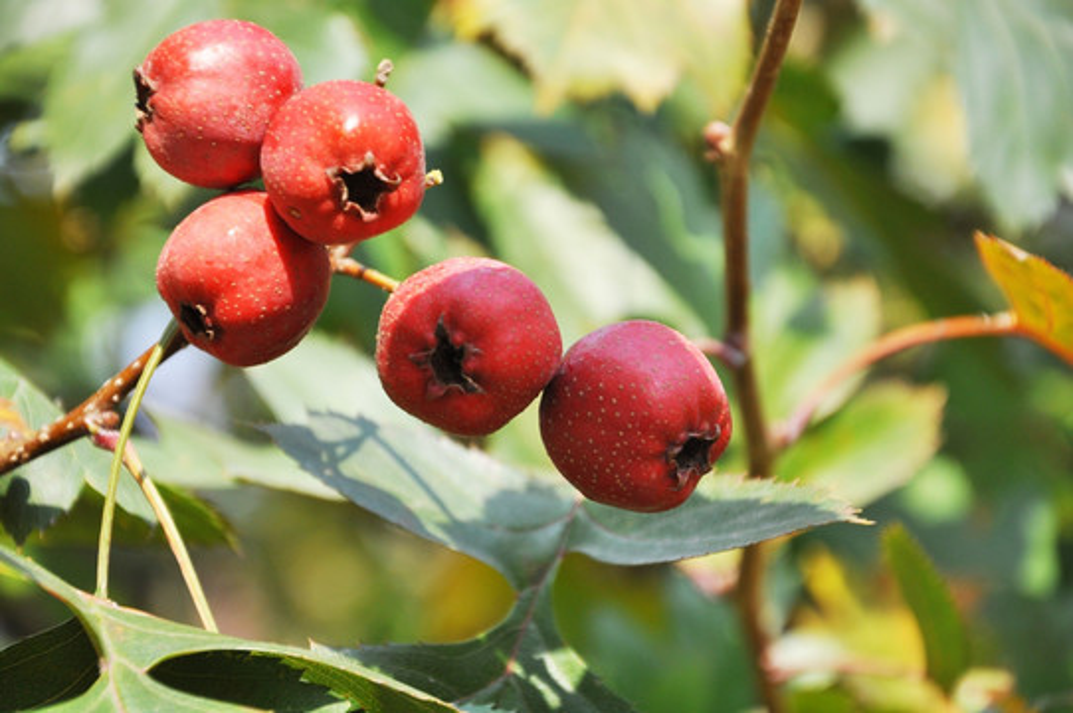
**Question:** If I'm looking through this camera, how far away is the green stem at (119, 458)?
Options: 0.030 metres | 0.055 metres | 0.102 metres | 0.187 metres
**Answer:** 0.187 metres

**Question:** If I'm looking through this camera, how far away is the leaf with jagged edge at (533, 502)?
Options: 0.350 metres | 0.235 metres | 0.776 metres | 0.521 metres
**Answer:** 0.235 metres

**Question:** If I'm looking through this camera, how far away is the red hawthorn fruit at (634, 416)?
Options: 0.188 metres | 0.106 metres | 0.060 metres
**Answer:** 0.188 metres

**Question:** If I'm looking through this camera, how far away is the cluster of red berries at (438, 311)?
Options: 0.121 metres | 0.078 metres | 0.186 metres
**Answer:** 0.186 metres

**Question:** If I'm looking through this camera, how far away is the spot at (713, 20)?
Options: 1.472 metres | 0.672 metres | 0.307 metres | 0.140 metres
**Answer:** 0.307 metres

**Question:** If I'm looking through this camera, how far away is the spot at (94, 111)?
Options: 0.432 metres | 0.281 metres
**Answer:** 0.281 metres

